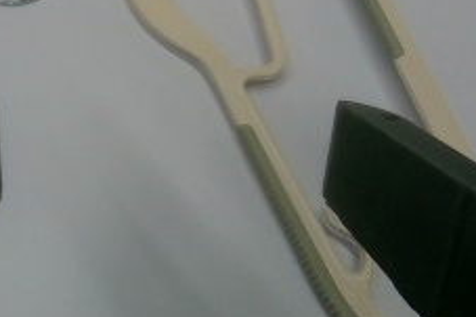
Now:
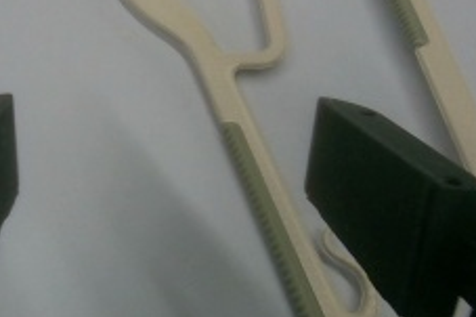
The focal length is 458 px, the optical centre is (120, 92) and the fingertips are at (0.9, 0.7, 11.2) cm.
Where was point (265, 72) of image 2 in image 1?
[270, 83]
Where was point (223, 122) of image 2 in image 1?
[237, 124]
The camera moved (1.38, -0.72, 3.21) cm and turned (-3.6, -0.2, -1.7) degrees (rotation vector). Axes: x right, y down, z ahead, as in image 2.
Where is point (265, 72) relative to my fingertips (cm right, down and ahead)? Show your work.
Same point in image 1: (270, 83)
Lens distortion: small
Corrected for the turn = (270, 83) rotated by (3.6, 0.2, 1.7) degrees = (273, 59)
Parallax in y = 59 - 72 = -13 px
Pixels from centre = 59 - 92 = -33 px
Depth = (focal length * move down - pixels from centre * move ahead) / parallax = (458 * (-0.72) - (-33) * 3.21) / (-13) = (-329.76 - (-105.93)) / (-13) = -223.83 / (-13) = 17.2 cm
Right of the camera = (x - centre x) * depth / focal length = (265 - 120) * 17.2 / 458 = 5.4 cm
Down from the camera = (y - centre y) * depth / focal length = (72 - 92) * 17.2 / 458 = -0.8 cm
From the fingertips = (right, down, depth) - fingertips = (5.4, -0.8, 17.2) - (0.9, 0.7, 11.2) = (4.5, -1.5, 6.0) cm
Between the fingers? no
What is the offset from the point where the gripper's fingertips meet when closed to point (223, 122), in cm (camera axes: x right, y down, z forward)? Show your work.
Same point in image 1: (237, 124)
Lens distortion: small
Corrected for the turn = (237, 124) rotated by (3.6, 0.2, 1.7) degrees = (238, 99)
Parallax in y = 99 - 122 = -23 px
Pixels from centre = 99 - 92 = 7 px
Depth = (focal length * move down - pixels from centre * move ahead) / parallax = (458 * (-0.72) - 7 * 3.21) / (-23) = (-329.76 - 22.47) / (-23) = -352.23 / (-23) = 15.3 cm
Right of the camera = (x - centre x) * depth / focal length = (223 - 120) * 15.3 / 458 = 3.4 cm
Down from the camera = (y - centre y) * depth / focal length = (122 - 92) * 15.3 / 458 = 1.0 cm
From the fingertips = (right, down, depth) - fingertips = (3.4, 1.0, 15.3) - (0.9, 0.7, 11.2) = (2.5, 0.3, 4.1) cm
Between the fingers? no
